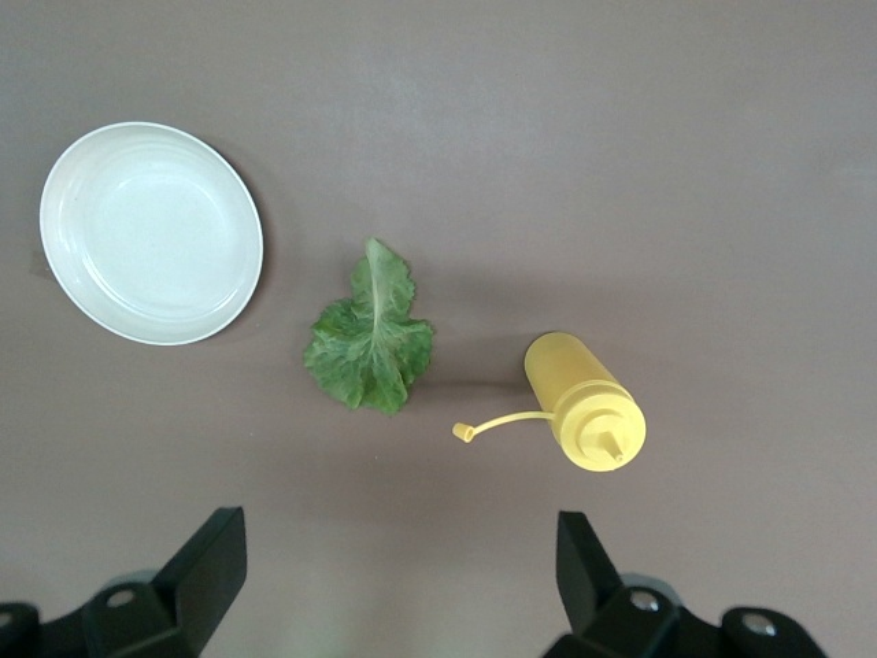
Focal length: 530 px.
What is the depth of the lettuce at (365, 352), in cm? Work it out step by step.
Actual size ~ 13.8 cm
Endpoints: (336, 398), (412, 282)
Size in the image = sqrt((412 - 336)**2 + (398 - 282)**2) = 139 px
Distance = focal length * actual size / size in the image = 530 * 13.8 / 139 = 52.6 cm
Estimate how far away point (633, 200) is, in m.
0.49
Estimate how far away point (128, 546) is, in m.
0.58
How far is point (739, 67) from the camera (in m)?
0.46
